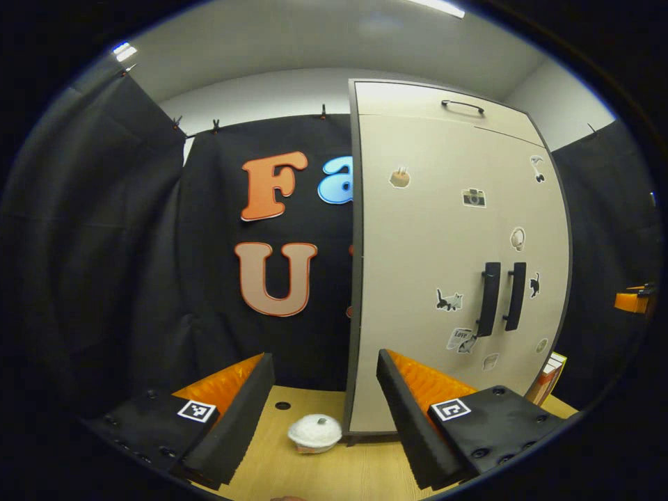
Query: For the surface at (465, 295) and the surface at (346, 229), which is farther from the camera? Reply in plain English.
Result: The surface at (346, 229) sits farther back.
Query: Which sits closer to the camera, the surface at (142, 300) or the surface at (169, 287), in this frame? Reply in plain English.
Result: The surface at (142, 300) is nearer.
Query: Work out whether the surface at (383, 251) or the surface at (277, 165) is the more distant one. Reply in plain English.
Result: the surface at (277, 165)
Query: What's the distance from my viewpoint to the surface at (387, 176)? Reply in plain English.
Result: I'd estimate 39.1 centimeters.
